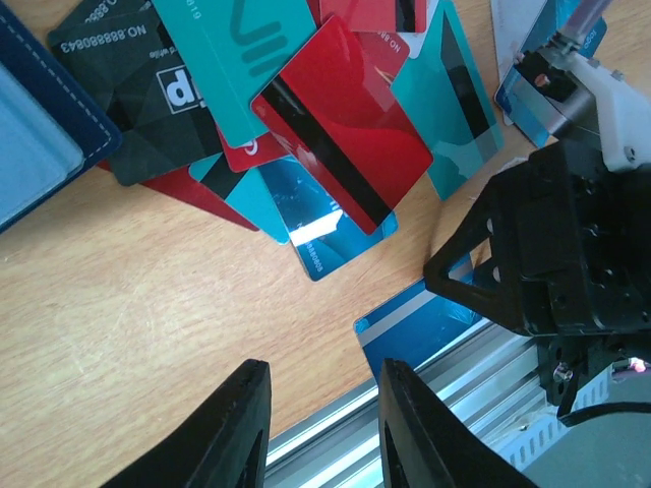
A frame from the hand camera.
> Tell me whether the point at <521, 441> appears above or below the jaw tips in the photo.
below
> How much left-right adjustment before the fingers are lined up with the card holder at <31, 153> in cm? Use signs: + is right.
-9.2
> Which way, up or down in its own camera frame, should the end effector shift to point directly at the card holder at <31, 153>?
up
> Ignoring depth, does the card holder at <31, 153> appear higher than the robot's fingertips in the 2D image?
yes
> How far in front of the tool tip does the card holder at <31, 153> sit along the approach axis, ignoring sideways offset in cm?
4.9
